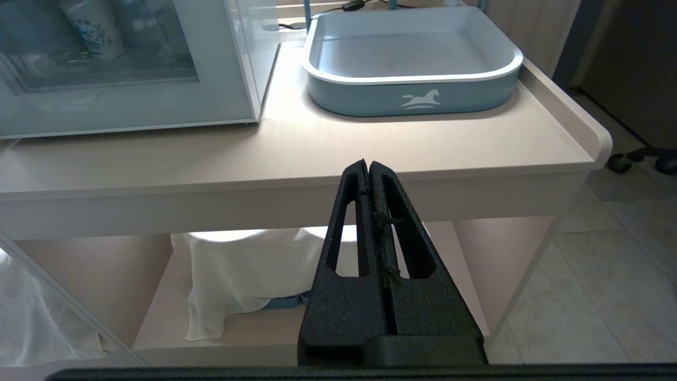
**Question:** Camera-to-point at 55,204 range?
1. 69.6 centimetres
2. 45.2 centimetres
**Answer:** 2. 45.2 centimetres

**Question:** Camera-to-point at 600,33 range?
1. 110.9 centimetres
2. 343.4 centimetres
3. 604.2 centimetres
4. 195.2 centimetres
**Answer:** 4. 195.2 centimetres

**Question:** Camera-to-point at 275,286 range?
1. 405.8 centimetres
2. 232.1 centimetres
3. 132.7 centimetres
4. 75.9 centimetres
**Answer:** 4. 75.9 centimetres

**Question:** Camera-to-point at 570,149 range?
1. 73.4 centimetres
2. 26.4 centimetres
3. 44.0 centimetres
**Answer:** 3. 44.0 centimetres

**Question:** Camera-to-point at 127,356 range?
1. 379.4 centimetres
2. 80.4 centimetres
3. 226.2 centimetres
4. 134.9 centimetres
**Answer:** 2. 80.4 centimetres

